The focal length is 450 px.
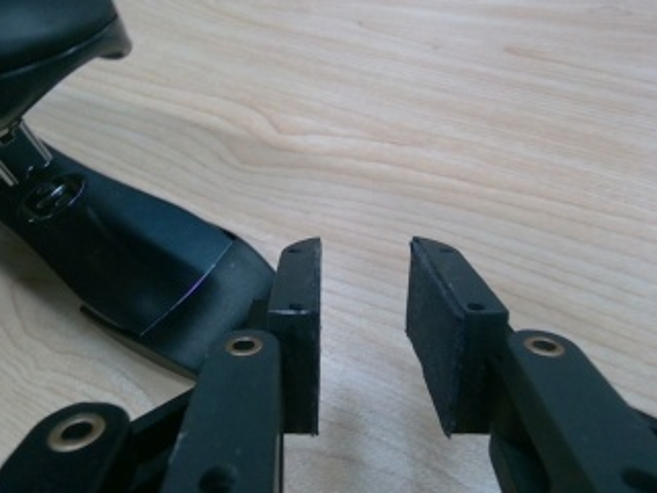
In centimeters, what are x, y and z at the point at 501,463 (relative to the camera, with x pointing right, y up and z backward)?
(2.5, -3.2, -6.5)

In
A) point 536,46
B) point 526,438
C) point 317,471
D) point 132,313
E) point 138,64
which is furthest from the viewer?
point 138,64

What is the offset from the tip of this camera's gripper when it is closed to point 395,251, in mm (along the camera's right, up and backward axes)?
(15, 5, -47)

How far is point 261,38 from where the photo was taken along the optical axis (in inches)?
10.84

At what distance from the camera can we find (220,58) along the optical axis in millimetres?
265

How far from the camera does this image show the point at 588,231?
0.506ft

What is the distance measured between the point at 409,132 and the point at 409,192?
0.038 metres

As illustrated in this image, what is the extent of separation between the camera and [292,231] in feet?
0.561

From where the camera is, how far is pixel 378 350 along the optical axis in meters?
0.136

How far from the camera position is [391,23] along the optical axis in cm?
26.6

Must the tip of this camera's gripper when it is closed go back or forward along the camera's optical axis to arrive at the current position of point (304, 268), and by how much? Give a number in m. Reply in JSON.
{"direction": "back", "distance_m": 0.028}

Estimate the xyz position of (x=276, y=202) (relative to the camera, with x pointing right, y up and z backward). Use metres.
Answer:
(-0.021, 0.018, -0.182)

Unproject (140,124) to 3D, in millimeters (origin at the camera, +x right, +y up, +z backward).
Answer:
(-98, 64, -232)

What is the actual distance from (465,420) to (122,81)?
270 mm

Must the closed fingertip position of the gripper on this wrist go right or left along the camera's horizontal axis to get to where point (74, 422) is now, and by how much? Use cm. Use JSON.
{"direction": "left", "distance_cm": 4.1}

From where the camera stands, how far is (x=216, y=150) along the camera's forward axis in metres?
0.209

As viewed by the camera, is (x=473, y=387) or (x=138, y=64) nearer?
(x=473, y=387)

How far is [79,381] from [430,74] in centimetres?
20.4

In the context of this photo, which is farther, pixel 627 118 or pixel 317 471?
pixel 627 118

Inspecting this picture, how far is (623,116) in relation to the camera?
18.9cm

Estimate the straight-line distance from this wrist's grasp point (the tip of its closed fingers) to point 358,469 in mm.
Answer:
52

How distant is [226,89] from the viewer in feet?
0.795

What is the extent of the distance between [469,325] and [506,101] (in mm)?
167

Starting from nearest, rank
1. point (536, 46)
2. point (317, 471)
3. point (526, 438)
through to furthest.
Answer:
point (526, 438) → point (317, 471) → point (536, 46)

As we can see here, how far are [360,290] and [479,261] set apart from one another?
0.137ft

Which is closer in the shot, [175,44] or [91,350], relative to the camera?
[91,350]

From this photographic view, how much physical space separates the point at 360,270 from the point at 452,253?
0.067 m
